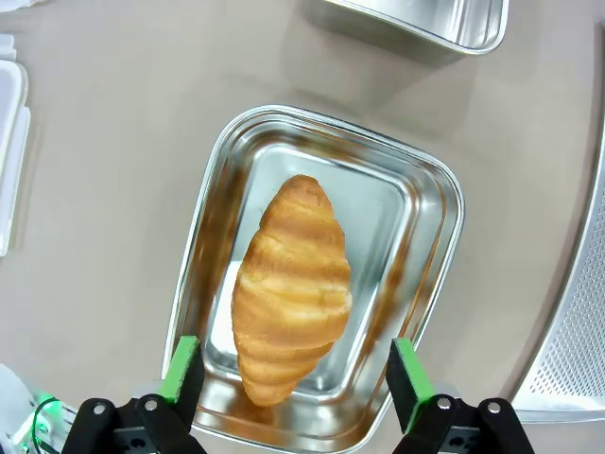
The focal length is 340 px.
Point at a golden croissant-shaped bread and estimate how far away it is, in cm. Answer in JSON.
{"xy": [290, 309], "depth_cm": 17.7}
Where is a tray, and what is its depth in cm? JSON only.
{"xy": [395, 198], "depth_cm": 20.8}
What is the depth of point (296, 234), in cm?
18.2
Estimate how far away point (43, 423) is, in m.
0.37
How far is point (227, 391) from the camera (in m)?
0.21
